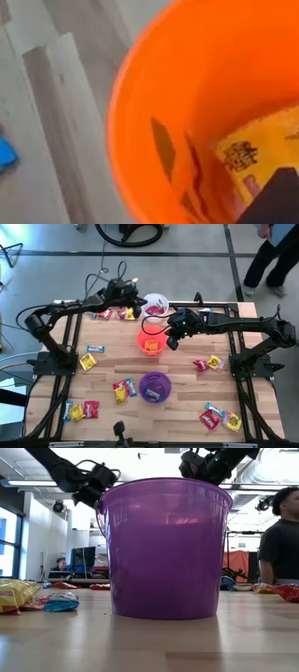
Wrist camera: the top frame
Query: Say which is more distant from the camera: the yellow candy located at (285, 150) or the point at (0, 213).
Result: The point at (0, 213)
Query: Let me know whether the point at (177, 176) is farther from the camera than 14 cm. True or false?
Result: True
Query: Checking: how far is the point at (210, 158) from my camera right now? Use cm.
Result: 30.2 cm
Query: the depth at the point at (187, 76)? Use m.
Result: 0.263 m
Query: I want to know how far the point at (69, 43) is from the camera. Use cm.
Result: 40.2 cm
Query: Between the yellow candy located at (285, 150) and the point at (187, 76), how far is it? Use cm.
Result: 8.1 cm
